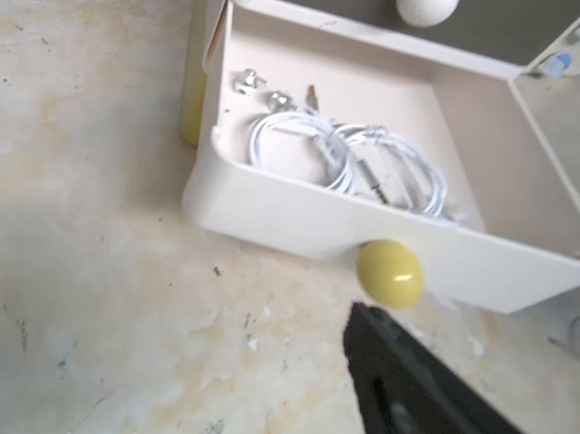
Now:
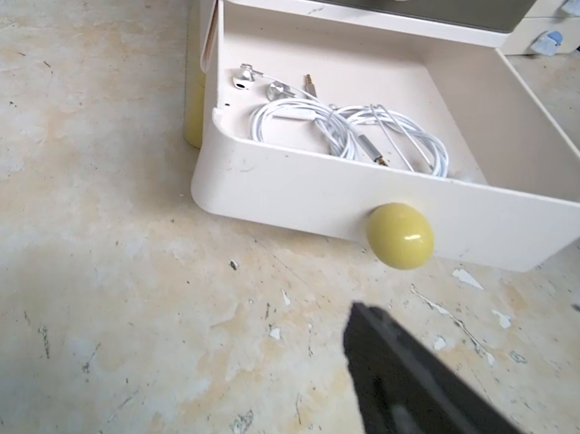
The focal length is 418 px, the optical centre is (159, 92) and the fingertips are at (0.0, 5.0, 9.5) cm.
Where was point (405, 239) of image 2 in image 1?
[394, 279]
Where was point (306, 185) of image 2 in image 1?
[299, 214]
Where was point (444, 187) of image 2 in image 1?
[440, 232]
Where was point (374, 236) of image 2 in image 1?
[363, 271]
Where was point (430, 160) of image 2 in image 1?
[427, 191]
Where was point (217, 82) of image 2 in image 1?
[219, 88]
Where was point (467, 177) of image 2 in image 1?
[462, 212]
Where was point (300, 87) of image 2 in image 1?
[303, 99]
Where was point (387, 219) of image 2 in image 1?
[378, 256]
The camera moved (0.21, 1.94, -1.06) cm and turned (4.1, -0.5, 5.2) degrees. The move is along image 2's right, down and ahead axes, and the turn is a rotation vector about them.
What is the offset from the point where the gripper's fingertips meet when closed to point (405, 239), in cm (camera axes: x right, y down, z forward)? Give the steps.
Same point in image 1: (394, 279)
Lens distortion: small
Corrected for the turn = (394, 279) rotated by (-4.1, 0.5, -5.2) degrees = (425, 294)
Shift in y = 294 − 239 = 55 px
Pixels from centre = 294 − 92 = 202 px
Depth = (focal length × move down − pixels from centre × move ahead) / shift = (418 × 1.94 − 202 × (-1.06)) / 55 = (810.92 − (-214.12)) / 55 = 1025.04 / 55 = 18.6 cm
Right of the camera ≈ 11.0 cm
Down from the camera ≈ 6.1 cm
Offset = (right, down, depth) − fingertips = (11.0, 6.1, 18.6) − (0.0, 5.0, 9.5) = (11.0, 1.1, 9.1) cm
Would closing now pinch that exact spot? no
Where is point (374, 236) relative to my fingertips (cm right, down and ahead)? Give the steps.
Same point in image 1: (363, 271)
Lens distortion: small
Corrected for the turn = (363, 271) rotated by (-4.1, 0.5, -5.2) degrees = (392, 288)
Shift in y = 288 − 236 = 52 px
Pixels from centre = 288 − 92 = 196 px
Depth = (focal length × move down − pixels from centre × move ahead) / shift = (418 × 1.94 − 196 × (-1.06)) / 52 = (810.92 − (-207.76)) / 52 = 1018.68 / 52 = 19.6 cm
Right of the camera ≈ 10.1 cm
Down from the camera ≈ 6.4 cm
Offset = (right, down, depth) − fingertips = (10.1, 6.4, 19.6) − (0.0, 5.0, 9.5) = (10.1, 1.4, 10.1) cm
Would closing now pinch that exact spot? no
